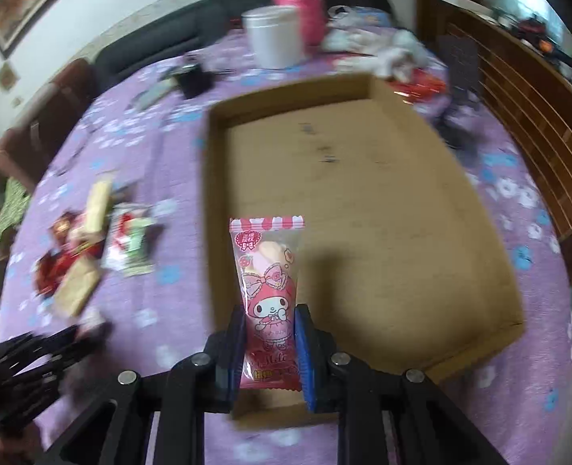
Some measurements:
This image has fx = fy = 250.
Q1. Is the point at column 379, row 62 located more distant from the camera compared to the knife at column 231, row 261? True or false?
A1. I can't answer that: there isn't a knife in the photo.

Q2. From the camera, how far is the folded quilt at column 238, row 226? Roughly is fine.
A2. I can't see the folded quilt here.

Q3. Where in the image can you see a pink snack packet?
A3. column 268, row 282

